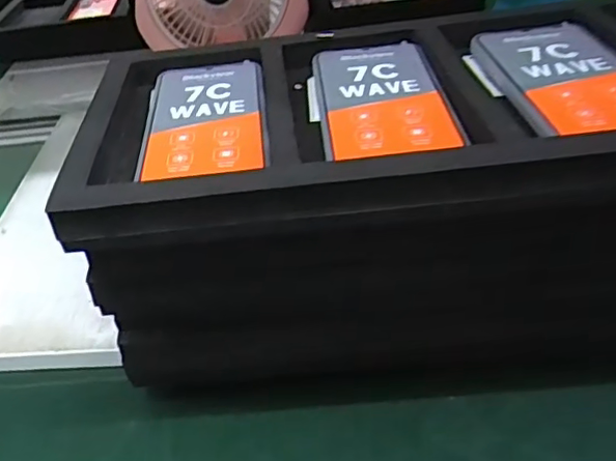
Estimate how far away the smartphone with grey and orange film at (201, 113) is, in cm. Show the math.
Endpoints: (142, 144), (266, 144)
Physical span ≈ 8.2 cm
Span in pixels = 266 − 142 = 124 px
Focal length ≈ 610 px
Distance from the camera = focal length × physical span ÷ span in pixels = 610 × 8.2 ÷ 124 = 40.3 cm
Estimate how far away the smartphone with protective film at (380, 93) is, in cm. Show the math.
Endpoints: (323, 136), (457, 119)
Physical span ≈ 8.8 cm
Span in pixels = √((457 − 323)² + (136 − 119)²) = 135 px
Distance from the camera = focal length × physical span ÷ span in pixels = 610 × 8.8 ÷ 135 = 39.8 cm
